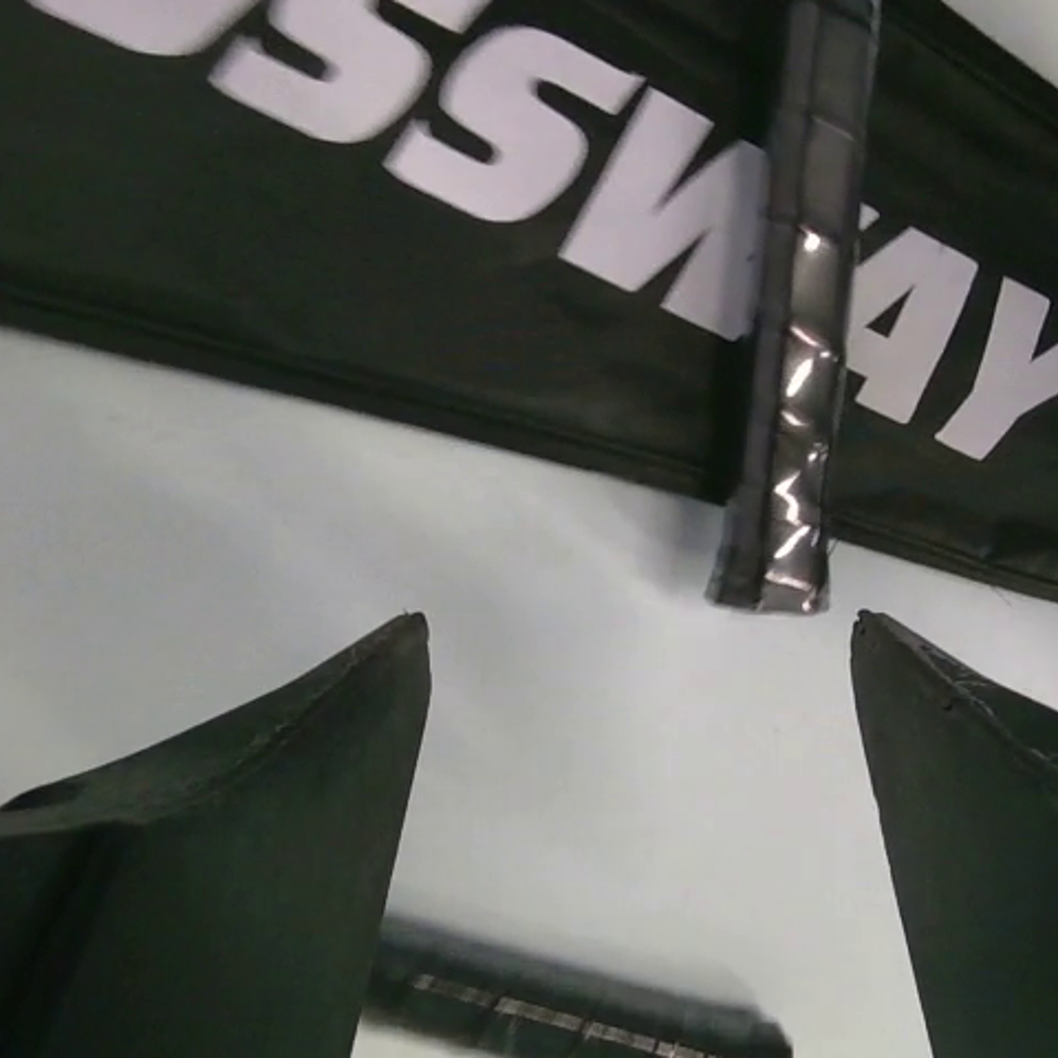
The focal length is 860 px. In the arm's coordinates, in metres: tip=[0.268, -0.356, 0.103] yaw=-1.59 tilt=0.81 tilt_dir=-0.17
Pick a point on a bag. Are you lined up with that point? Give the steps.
Bag: at (470, 219)
Where the gripper would land if lowered straight down: (596, 574)
Offset right in the image ≈ -0.031 m
Offset up in the image ≈ 0.090 m
Image right, in the arm's axes = (cos(yaw), sin(yaw)) = (cos(-1.59), sin(-1.59)) = (-0.019, -1.000)
Image up, in the arm's axes = (-sin(yaw), cos(yaw)) = (1.000, -0.019)
Move = offset right × image right + offset up × image up = -0.031 × (-0.019, -1.000) + 0.090 × (1.000, -0.019) = (0.091, 0.029) m
Target = tip + move = (0.268, -0.356) + (0.091, 0.029) = (0.359, -0.327) m
Length of the move = √(0.091² + 0.029²) = 0.096 m
Lined up (within 0.02 m)? 0.096 ≥ 0.02, so no
